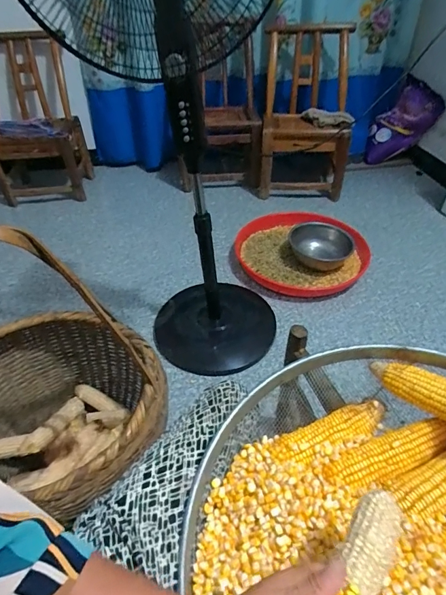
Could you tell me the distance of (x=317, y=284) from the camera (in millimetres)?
1226

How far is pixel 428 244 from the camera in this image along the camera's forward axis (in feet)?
4.523

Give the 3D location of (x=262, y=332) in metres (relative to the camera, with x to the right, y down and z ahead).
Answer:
(0.121, 0.106, 1.156)

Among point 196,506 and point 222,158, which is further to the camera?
point 222,158

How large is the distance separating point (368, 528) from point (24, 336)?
72.0 cm

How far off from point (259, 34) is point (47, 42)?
80.8cm

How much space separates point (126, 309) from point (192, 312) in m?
0.206

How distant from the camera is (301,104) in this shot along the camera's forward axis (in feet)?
5.422

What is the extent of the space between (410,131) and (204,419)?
1.710 metres

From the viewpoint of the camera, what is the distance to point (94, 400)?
0.854 meters

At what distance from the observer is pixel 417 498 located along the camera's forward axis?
0.441 meters

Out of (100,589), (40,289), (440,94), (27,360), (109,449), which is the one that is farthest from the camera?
(440,94)

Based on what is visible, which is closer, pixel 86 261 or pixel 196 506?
pixel 196 506

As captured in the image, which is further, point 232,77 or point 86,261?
point 232,77

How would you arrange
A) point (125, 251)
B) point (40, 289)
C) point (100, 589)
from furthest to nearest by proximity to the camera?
point (125, 251) → point (40, 289) → point (100, 589)

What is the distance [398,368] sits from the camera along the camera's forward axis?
20.95 inches

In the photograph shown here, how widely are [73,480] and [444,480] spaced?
1.567 feet

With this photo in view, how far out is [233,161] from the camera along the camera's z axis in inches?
72.67

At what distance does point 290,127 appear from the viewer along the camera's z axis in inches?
60.00

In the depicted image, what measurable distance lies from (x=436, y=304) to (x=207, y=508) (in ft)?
3.330

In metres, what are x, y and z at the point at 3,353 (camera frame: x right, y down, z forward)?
(-0.450, 0.114, 0.768)

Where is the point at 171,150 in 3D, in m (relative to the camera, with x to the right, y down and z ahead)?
(-0.239, -0.684, 1.742)

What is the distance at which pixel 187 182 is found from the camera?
1.705m
